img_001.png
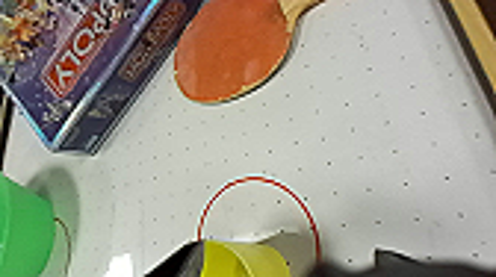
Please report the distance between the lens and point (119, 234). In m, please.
About 0.334 metres.
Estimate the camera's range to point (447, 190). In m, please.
Its depth is about 0.187 metres.
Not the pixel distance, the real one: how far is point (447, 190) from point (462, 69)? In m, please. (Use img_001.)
They're about 0.093 metres apart.
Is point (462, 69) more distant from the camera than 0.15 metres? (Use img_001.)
yes
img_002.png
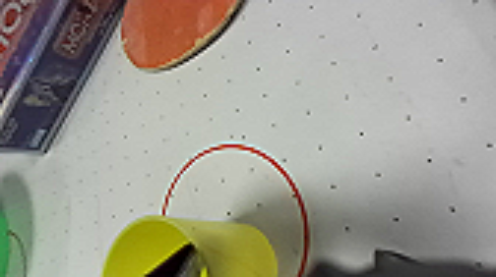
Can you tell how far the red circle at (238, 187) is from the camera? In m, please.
About 0.196 metres from the camera.
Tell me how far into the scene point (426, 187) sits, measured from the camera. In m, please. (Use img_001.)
Point (426, 187) sits about 0.193 metres away.
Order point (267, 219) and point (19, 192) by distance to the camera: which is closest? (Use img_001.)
Point (267, 219), by the look of it.
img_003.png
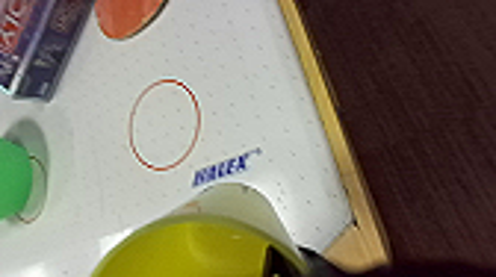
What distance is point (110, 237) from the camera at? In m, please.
Its depth is about 0.391 metres.
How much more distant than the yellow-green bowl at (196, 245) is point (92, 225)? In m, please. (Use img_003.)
That's about 0.258 metres.
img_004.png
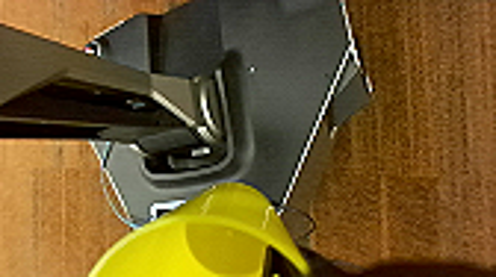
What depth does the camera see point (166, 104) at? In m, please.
It's 0.377 metres away.
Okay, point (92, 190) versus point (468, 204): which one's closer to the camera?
Should be point (468, 204).
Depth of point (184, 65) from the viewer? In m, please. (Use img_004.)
Around 0.600 metres.
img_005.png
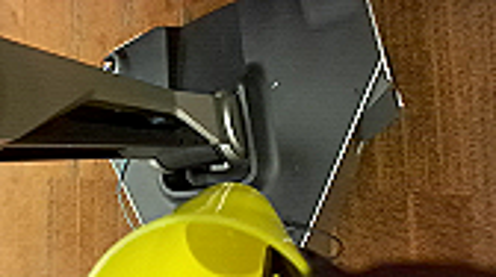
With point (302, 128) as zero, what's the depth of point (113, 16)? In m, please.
Just about 0.677 metres.
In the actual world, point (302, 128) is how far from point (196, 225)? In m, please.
Looks like 0.315 metres.
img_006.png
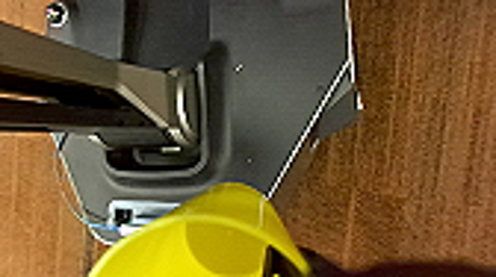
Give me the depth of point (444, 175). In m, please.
The depth is 0.608 metres.
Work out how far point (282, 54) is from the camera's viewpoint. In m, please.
Somewhere near 0.424 metres.
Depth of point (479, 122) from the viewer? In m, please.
It's about 0.585 metres away.
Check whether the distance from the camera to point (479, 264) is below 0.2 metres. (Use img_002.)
yes
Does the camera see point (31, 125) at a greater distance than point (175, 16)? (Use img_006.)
no
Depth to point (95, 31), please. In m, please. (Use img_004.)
Close to 1.104 metres.
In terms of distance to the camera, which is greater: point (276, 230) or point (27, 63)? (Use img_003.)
Point (27, 63), it's more distant.
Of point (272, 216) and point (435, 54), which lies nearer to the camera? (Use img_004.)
It looks like point (272, 216) is nearer.
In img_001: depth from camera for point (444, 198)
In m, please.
Its depth is about 0.187 metres.
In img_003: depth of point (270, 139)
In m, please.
Around 0.287 metres.
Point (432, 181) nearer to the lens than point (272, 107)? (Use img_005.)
no
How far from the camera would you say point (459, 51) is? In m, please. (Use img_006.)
Around 0.593 metres.
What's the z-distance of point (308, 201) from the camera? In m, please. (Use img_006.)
Somewhere near 0.698 metres.
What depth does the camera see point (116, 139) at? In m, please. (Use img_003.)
That's 0.403 metres.
